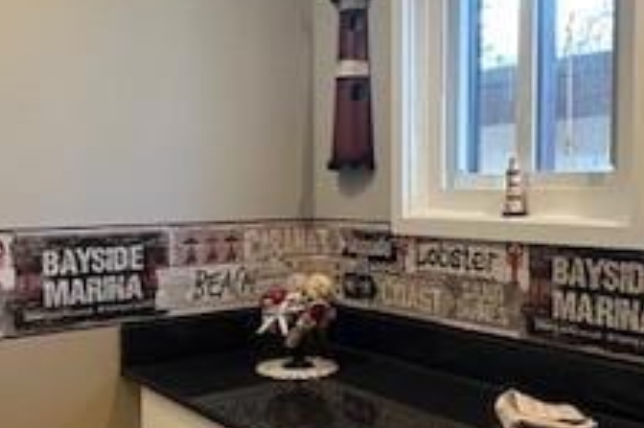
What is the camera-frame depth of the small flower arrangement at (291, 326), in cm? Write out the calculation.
Opposite edges: (297, 275), (297, 379)
Real size across the view ~ 26.1 cm
Size in the image = 379 - 275 = 104 px
Focal length ~ 740 px
Distance = focal length * real size / size in the image = 740 * 26.1 / 104 = 185.7 cm
